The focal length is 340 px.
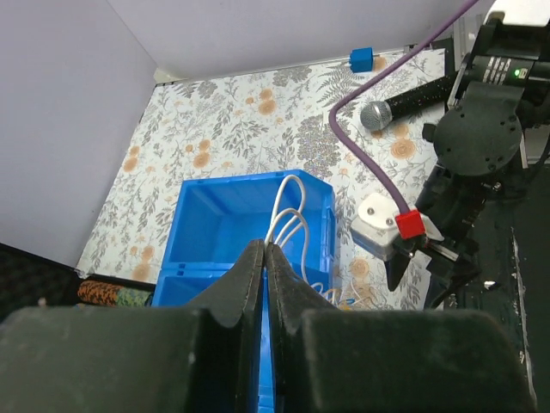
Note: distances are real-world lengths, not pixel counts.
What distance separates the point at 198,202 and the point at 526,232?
48.6cm

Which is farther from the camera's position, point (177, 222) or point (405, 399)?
point (177, 222)

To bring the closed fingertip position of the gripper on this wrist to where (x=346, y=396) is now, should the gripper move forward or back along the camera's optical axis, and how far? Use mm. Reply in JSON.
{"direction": "back", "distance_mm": 117}

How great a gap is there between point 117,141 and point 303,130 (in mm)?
462

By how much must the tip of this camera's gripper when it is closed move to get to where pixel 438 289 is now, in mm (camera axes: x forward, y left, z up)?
(198, -178, -65)

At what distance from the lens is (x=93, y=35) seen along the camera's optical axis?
29.40 inches

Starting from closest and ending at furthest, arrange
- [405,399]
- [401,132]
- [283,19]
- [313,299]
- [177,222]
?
[405,399]
[313,299]
[177,222]
[401,132]
[283,19]

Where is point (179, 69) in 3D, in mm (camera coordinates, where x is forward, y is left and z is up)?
(921, 245, 385)

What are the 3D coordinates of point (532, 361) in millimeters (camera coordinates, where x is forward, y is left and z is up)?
(31, -25, -14)

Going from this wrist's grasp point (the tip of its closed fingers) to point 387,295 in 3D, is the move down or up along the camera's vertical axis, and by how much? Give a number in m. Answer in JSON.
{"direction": "down", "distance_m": 0.104}

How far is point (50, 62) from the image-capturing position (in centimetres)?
65.8

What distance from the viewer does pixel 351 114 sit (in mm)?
642

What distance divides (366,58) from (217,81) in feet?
1.19

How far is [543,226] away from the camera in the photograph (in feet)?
1.47

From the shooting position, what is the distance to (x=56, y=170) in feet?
2.21

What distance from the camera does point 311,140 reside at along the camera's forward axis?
25.46 inches

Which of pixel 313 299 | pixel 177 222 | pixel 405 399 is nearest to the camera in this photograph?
pixel 405 399

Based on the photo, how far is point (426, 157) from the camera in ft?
1.80

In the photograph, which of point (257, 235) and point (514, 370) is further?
point (257, 235)

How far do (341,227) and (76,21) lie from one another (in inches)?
27.42

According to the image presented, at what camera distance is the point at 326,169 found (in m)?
0.61

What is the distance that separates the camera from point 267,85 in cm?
75.9

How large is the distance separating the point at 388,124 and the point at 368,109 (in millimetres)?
53

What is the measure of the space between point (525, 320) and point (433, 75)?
1.433ft

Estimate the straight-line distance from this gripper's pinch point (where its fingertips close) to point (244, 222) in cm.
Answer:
46.6

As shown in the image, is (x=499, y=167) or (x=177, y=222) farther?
(x=177, y=222)

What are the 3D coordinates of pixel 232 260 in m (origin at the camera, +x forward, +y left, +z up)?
(0.587, 0.062, -0.088)
